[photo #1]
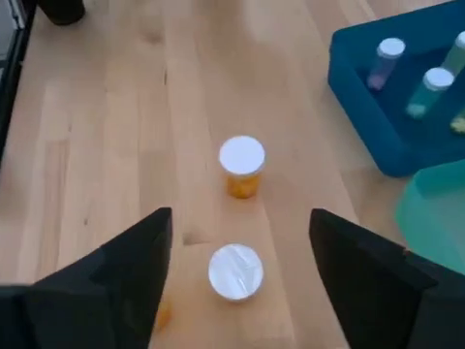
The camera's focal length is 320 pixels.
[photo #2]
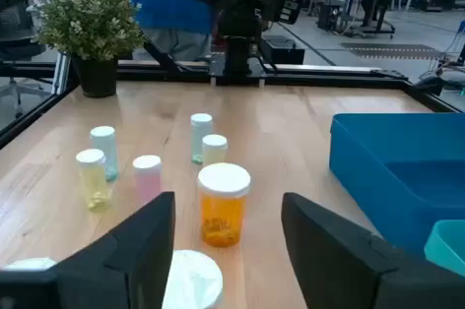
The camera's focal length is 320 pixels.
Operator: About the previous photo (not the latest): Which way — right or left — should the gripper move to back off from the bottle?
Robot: Left
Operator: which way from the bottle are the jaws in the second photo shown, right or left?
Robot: Right
